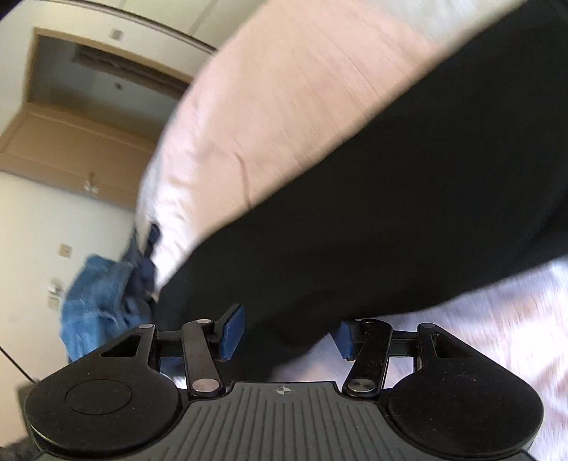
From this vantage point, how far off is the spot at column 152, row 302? around 658 millimeters
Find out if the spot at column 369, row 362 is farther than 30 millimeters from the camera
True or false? true
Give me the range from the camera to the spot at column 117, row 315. around 592 millimeters
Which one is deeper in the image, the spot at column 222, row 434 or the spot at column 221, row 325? the spot at column 221, row 325
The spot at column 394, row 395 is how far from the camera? around 52 millimeters
